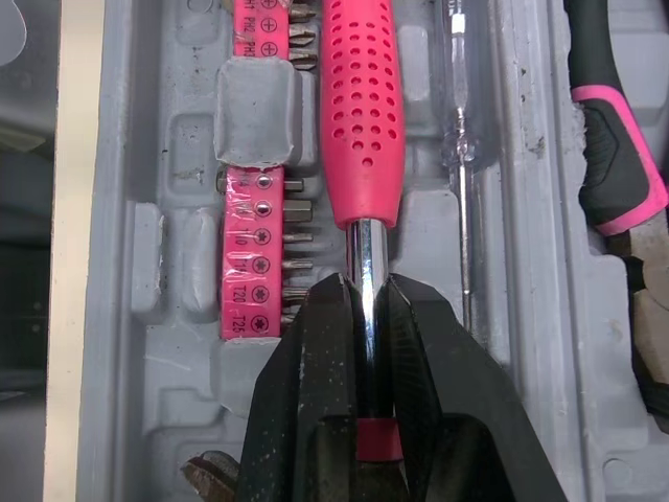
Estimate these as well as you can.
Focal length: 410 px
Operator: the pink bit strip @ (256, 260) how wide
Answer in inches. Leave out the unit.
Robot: 0.6
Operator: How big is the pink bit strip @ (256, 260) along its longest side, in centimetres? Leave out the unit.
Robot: 4.5
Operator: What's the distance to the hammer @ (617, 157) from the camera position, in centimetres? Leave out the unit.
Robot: 11.4
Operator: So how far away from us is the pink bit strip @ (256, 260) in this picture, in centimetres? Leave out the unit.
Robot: 10.9
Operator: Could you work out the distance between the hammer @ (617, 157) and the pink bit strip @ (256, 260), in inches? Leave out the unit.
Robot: 4.1
